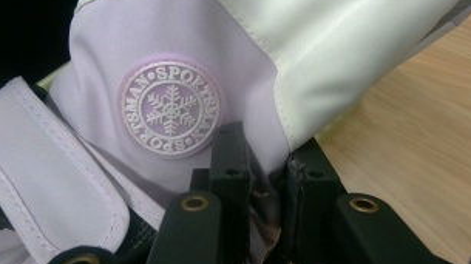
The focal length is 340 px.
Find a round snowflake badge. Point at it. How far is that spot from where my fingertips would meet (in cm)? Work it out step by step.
Where the fingertips would meet: pixel (253, 156), depth ≈ 11.2 cm
Round snowflake badge: pixel (170, 108), depth ≈ 9.0 cm
Forward = object depth - fingertip depth = 9.0 - 11.2 = -2.2 cm
Right of the fingertips ≈ -2.4 cm
Down from the fingertips ≈ -1.4 cm
Straight-line distance = √(forward² + right² + down²) = √((-2.2)² + (-2.4)² + (-1.4)²) = 3.5 cm
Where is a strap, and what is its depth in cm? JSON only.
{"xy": [45, 176], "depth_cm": 8.8}
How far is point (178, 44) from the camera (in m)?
0.085
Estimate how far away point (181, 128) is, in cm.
9.2
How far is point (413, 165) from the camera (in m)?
0.282
